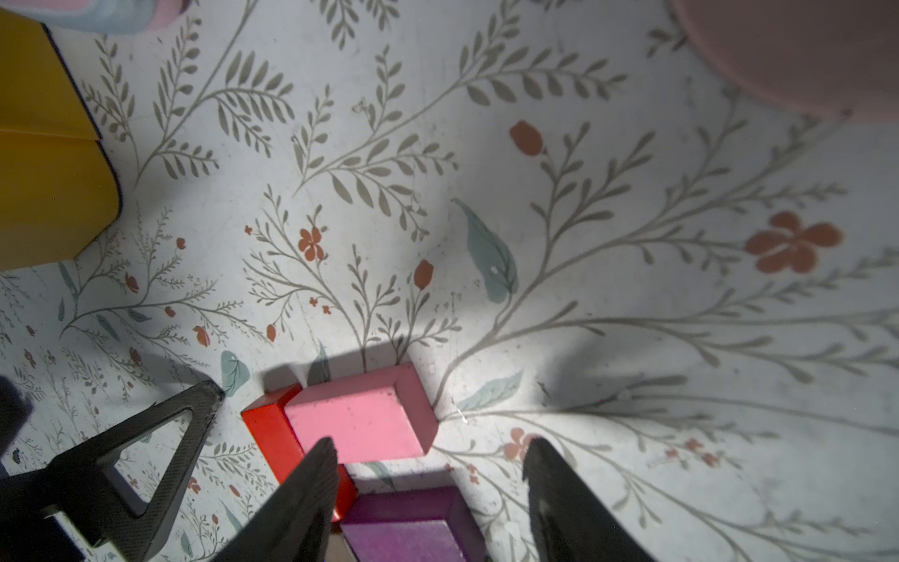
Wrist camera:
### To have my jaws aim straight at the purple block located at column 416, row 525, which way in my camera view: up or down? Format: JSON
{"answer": "down"}

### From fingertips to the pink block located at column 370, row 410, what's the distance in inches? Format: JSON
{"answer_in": 1.3}

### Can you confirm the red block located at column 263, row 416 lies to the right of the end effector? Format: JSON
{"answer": false}

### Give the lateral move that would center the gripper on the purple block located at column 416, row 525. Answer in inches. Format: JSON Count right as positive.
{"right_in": -0.3}

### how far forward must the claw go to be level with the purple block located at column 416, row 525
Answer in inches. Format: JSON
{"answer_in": 0.3}

